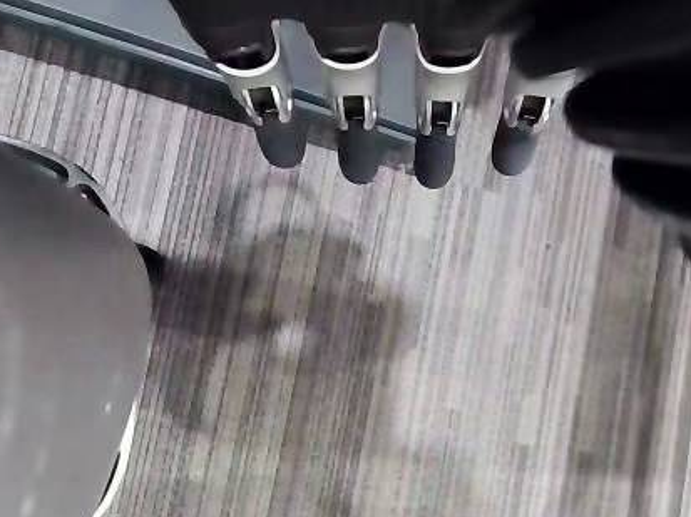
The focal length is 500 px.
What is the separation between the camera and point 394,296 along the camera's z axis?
0.654 metres

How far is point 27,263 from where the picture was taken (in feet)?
0.413

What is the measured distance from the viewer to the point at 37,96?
600mm

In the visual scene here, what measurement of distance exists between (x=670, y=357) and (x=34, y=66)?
35.84 inches

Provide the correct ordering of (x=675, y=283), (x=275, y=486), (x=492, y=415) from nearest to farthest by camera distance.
(x=275, y=486)
(x=492, y=415)
(x=675, y=283)

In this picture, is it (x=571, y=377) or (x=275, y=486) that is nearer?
(x=275, y=486)

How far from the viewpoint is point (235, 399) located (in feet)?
1.991

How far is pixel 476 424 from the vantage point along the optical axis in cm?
65.6

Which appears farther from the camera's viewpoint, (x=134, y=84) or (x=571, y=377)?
(x=571, y=377)

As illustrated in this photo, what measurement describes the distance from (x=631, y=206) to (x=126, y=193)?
27.06 inches

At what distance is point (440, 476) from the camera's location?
25.19 inches

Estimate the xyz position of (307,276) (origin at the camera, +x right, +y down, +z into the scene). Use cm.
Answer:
(-4.5, 2.3, 63.8)

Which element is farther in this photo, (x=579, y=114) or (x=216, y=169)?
(x=216, y=169)

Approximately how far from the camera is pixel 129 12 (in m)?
0.465

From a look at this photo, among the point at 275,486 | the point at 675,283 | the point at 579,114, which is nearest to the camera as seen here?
the point at 579,114

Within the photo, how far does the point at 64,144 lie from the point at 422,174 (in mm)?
544

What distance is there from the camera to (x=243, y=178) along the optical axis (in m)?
0.636

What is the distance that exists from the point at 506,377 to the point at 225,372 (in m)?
0.366

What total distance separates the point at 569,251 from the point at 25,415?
71.0 centimetres

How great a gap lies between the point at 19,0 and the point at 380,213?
1.278 ft

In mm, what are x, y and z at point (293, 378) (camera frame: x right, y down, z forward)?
(-61, 146, 622)

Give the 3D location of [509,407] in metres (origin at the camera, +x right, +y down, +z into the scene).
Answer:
(0.227, 0.206, 0.668)

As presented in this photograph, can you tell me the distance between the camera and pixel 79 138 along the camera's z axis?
60.6 cm
